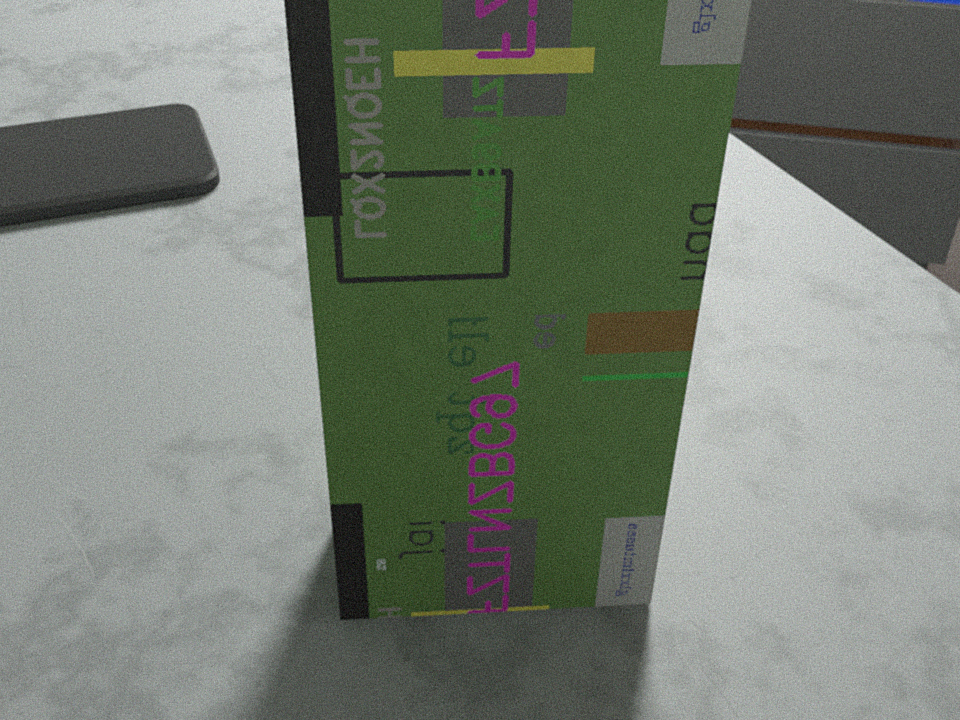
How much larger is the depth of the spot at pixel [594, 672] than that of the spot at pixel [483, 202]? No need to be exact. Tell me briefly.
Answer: 6 centimeters behind.
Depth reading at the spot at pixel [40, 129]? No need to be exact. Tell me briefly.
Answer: It's about 50 centimeters away.
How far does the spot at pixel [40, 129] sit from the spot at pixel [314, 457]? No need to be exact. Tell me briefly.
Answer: Estimated: 24 centimeters.
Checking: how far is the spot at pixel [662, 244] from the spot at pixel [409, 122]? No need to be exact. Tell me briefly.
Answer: Roughly 6 centimeters in a straight line.
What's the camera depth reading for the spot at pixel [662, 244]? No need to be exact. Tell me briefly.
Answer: Close to 24 centimeters.
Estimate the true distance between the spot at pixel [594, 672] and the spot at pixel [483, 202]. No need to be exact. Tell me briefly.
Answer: Around 13 centimeters.
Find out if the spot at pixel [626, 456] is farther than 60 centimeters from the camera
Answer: no
